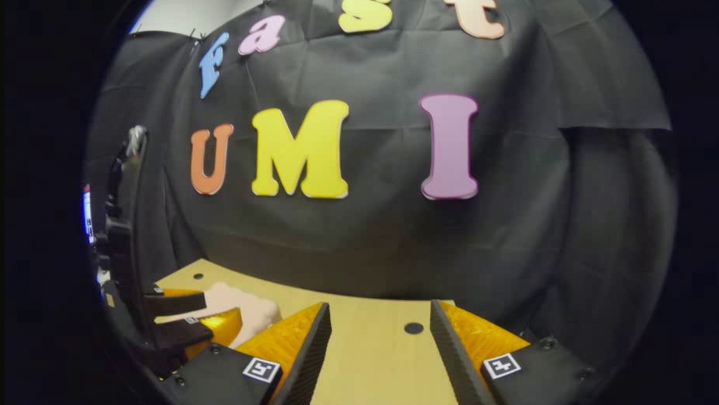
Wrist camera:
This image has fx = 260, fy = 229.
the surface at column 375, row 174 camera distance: 749 mm.
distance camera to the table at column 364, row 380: 434 mm.
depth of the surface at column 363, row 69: 715 mm.
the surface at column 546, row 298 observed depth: 727 mm.
